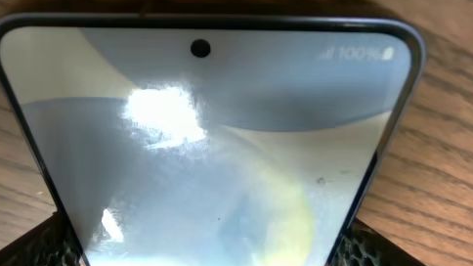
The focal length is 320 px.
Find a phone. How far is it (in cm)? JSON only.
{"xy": [208, 120], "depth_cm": 6.2}
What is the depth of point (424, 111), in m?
0.073
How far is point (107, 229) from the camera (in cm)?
8.3
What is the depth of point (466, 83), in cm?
6.9
